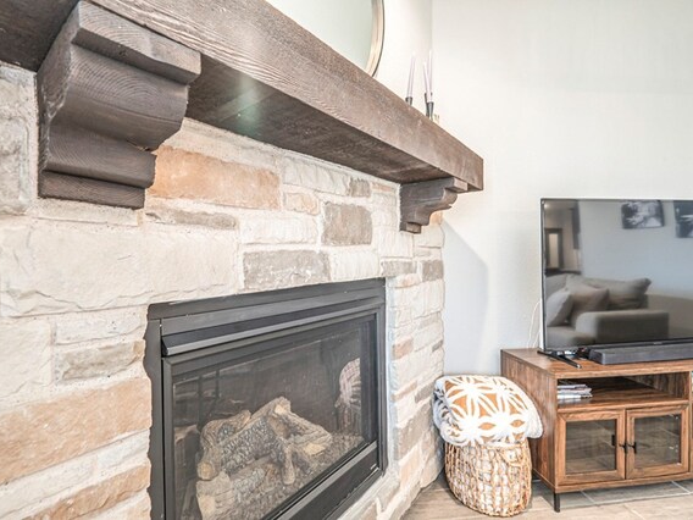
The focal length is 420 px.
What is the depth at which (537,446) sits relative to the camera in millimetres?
2073

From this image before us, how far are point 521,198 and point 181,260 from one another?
7.32 feet

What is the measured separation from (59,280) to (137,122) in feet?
0.95

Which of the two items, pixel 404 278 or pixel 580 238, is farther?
pixel 580 238

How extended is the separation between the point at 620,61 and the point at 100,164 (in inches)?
122

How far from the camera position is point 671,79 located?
107 inches

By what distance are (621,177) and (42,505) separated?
3.13m

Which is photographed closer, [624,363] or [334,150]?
[334,150]

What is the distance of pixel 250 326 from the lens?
3.62 feet

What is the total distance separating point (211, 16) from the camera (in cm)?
67

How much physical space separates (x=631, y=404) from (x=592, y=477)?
388 mm

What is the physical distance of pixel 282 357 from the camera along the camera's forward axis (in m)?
1.30

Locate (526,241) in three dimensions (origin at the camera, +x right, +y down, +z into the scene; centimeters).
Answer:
(108, -11, 256)

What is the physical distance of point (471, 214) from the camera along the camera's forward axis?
2.52 metres

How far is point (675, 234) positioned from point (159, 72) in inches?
106

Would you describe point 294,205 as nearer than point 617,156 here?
Yes

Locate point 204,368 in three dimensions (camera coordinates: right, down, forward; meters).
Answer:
(-0.35, 0.26, 1.02)

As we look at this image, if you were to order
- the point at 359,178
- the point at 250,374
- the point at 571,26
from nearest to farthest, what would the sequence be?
the point at 250,374 → the point at 359,178 → the point at 571,26

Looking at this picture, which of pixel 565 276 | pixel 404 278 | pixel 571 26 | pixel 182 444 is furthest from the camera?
pixel 571 26

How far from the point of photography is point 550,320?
220 cm

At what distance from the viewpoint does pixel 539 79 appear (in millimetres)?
2595

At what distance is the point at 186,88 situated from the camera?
69 centimetres

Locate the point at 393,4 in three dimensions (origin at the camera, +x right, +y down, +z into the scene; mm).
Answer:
(221, -1214, 2001)
